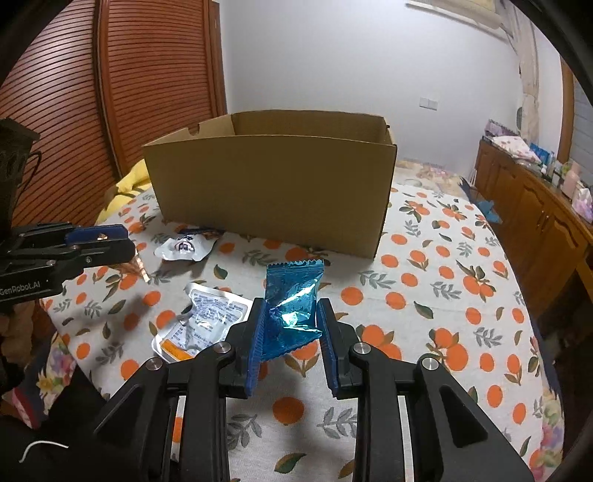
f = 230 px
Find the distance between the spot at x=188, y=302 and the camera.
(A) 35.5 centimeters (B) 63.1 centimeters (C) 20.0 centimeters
C

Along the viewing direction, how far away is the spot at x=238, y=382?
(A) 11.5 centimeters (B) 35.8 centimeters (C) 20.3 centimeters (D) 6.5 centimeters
D

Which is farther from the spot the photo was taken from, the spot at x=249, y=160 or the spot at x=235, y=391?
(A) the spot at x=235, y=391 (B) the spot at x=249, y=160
B

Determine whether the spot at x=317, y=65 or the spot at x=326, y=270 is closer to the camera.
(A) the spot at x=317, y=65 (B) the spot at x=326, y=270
B

